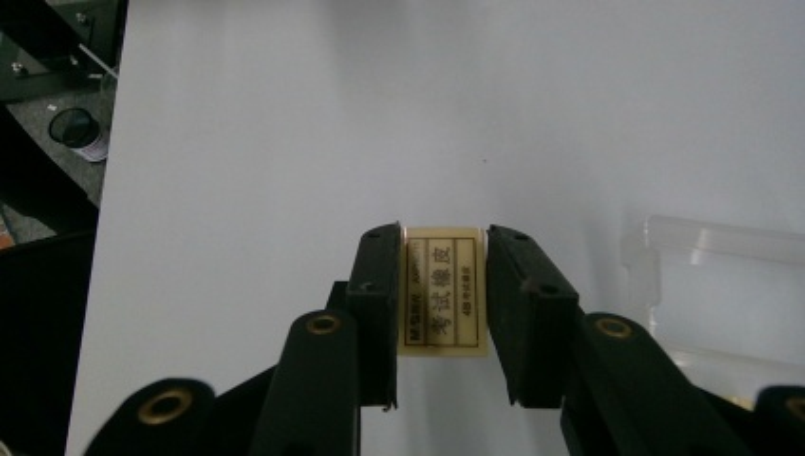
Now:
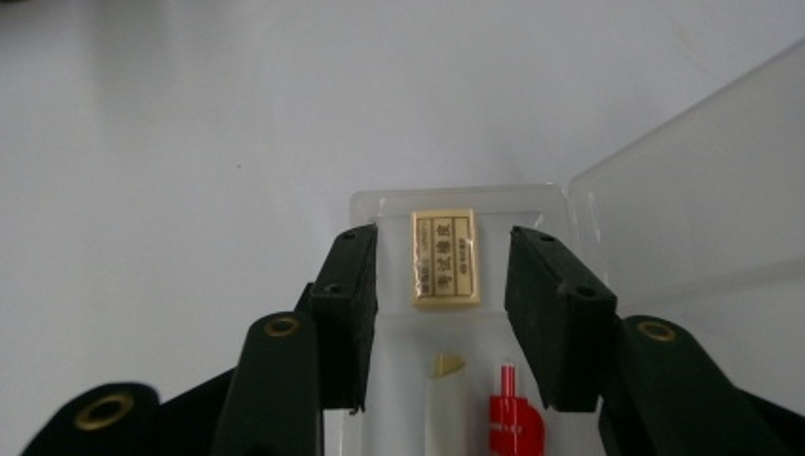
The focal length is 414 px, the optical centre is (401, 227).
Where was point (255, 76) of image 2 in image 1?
[497, 71]
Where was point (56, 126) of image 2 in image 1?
[286, 84]
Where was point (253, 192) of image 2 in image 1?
[500, 189]
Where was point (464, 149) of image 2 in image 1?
[724, 185]
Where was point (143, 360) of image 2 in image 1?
hidden
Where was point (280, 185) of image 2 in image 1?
[528, 187]
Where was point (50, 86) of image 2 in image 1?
[279, 43]
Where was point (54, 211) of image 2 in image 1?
[285, 171]
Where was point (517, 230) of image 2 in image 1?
on the gripper
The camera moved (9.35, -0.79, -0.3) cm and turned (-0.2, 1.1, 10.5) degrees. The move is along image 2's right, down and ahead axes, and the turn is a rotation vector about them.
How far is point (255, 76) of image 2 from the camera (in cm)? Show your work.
Same point in image 1: (497, 71)
Lens distortion: small
Without the rotation = (497, 71) rotated by (0.2, -1.1, -10.5) degrees = (459, 56)
Parallax in x = 459 - 255 = 204 px
Pixels from centre = 459 - 401 = 58 px
Depth = (focal length * move right - pixels from centre * move ahead) / parallax = (414 * 9.35 - 58 * (-0.3)) / 204 = (3870.9 - (-17.4)) / 204 = 3888.3 / 204 = 19.1 cm
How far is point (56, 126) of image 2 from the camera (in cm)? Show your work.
Same point in image 1: (286, 84)
Lens distortion: small
Without the rotation = (286, 84) rotated by (0.2, -1.1, -10.5) degrees = (253, 106)
Parallax in x = 253 - 56 = 197 px
Pixels from centre = 253 - 401 = -148 px
Depth = (focal length * move right - pixels from centre * move ahead) / parallax = (414 * 9.35 - (-148) * (-0.3)) / 197 = (3870.9 - 44.4) / 197 = 3826.5 / 197 = 19.4 cm
